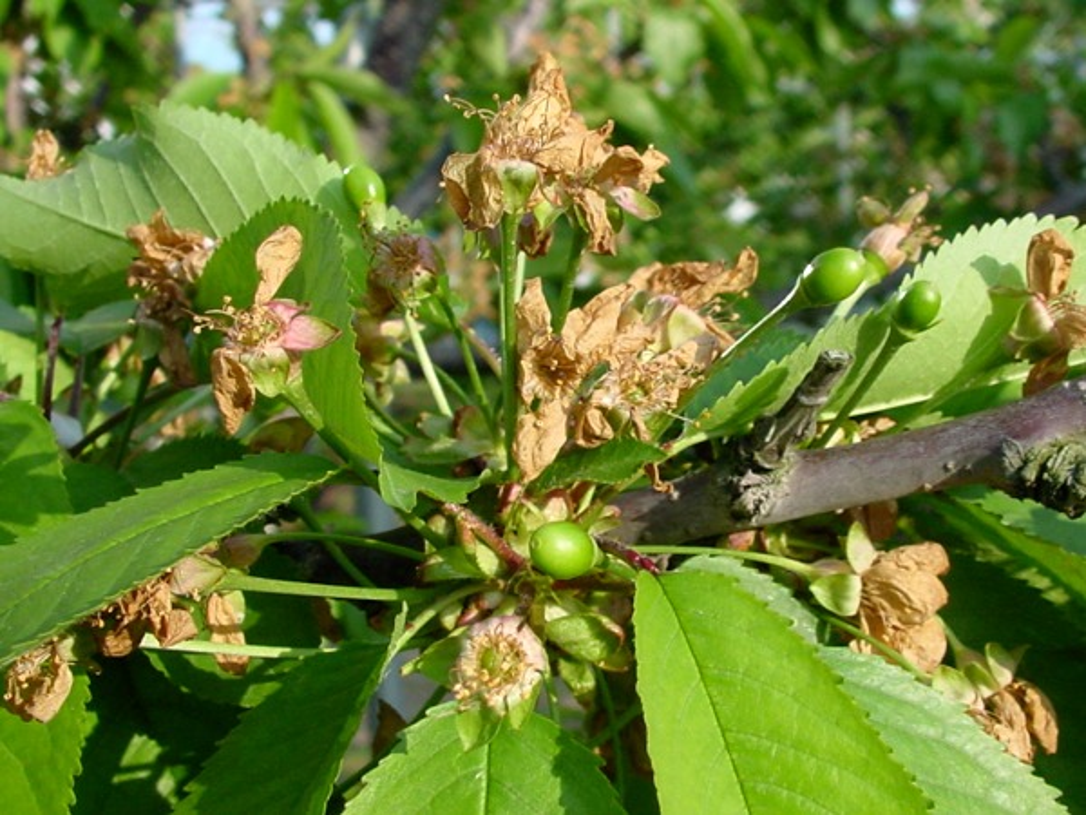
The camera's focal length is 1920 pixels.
The depth of the shaded leaf located at (600, 464) is 25cm.
From the lens, the green unripe cherry located at (833, 276) is about 25cm away.
The camera sees the spent blossom located at (551, 165) at a depth of 25cm.
Judging by eye, the green leaf located at (323, 301) is 24cm from the camera.
The depth at the wilted petal located at (699, 279) is 27cm.
Measured from the camera, the point at (610, 343) is 25cm away.
The depth at the flower cluster located at (618, 355) is 25cm.
